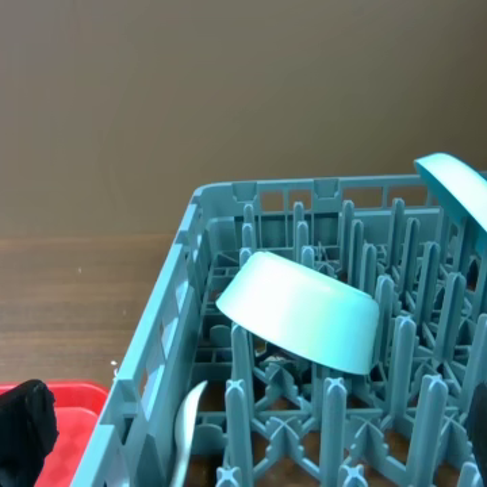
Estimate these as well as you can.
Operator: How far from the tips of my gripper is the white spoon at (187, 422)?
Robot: My estimate: 19.9 centimetres.
